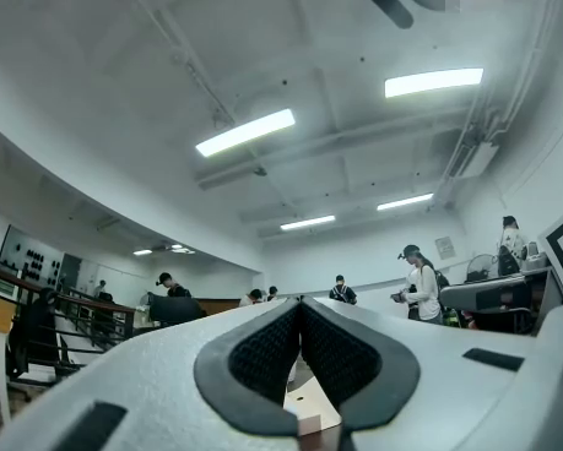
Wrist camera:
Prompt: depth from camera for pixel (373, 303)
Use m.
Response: 4.196

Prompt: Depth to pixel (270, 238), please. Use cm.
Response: 551.6

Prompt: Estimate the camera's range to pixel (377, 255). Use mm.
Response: 4457

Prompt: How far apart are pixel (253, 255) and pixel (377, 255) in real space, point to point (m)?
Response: 3.316

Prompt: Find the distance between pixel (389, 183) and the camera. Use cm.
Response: 374.2

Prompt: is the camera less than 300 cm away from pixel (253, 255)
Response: No

